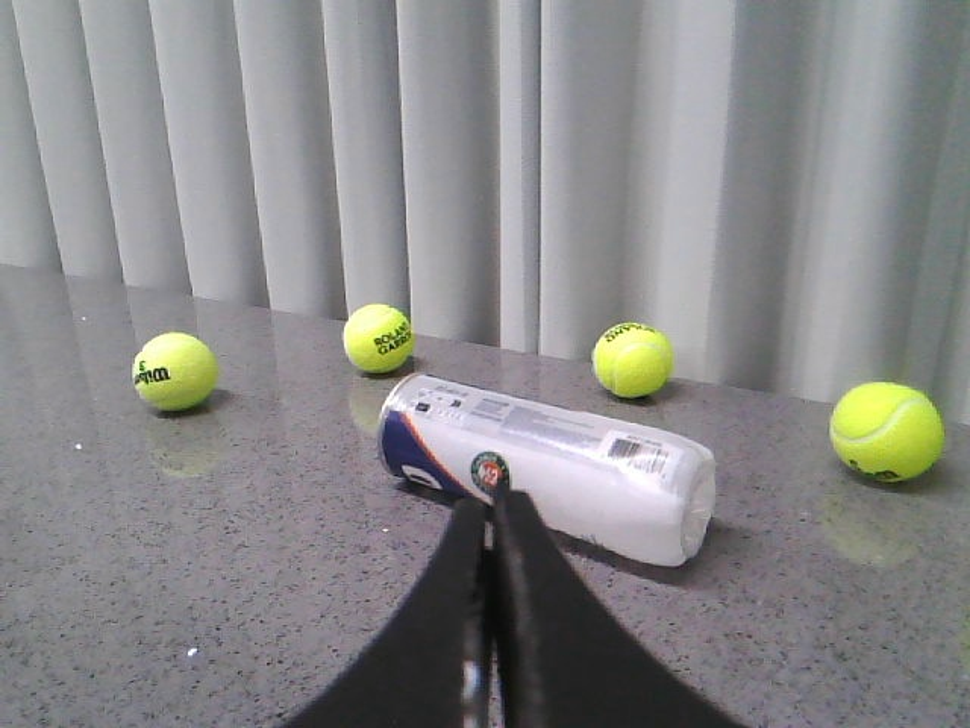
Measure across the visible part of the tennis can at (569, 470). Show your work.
Actual span ~ 21.3 cm
Opposite edges: (380, 414), (711, 513)
Span in the image = sqrt((711 - 380)**2 + (513 - 414)**2) = 345 px
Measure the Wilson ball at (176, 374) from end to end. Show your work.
Actual span ~ 6.7 cm
Opposite edges: (145, 343), (202, 400)
Span in the image = sqrt((202 - 145)**2 + (400 - 343)**2) = 81 px
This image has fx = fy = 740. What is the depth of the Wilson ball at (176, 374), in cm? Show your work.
Distance = focal length * actual span / span in the image = 740 * 6.7 / 81 = 61.2 cm
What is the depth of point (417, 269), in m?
0.82
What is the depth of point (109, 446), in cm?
59.2
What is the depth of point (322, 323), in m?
0.91
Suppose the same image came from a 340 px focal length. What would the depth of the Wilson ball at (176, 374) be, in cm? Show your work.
Distance = focal length * actual span / span in the image = 340 * 6.7 / 81 = 28.1 cm
